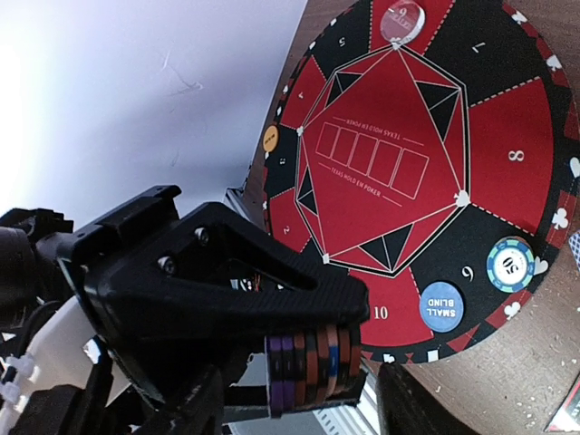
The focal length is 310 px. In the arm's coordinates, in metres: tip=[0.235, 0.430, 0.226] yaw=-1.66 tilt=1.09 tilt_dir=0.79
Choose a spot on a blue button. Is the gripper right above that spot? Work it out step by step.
Blue button: pixel (441, 303)
Where the gripper would land: (299, 380)
Error right in the picture ≈ -0.064 m (as if seen from straight overhead; perspective puts the point's pixel right of the landing spot)
Error up in the picture ≈ 0.002 m
Picture right, in the arm's axes = (cos(yaw), sin(yaw)) = (cos(-1.66), sin(-1.66)) = (-0.089, -0.996)
Picture up, in the arm's axes = (-sin(yaw), cos(yaw)) = (0.996, -0.089)
Move = error right · picture right + error up · picture up = -0.064 · (-0.089, -0.996) + 0.002 · (0.996, -0.089) = (0.008, 0.064) m
Goal = tip + move = (0.235, 0.430) + (0.008, 0.064) = (0.243, 0.494) m
Distance to move = √(0.008² + 0.064²) = 0.064 m
Lined up (within 0.02 m)? 0.064 ≥ 0.02, so no
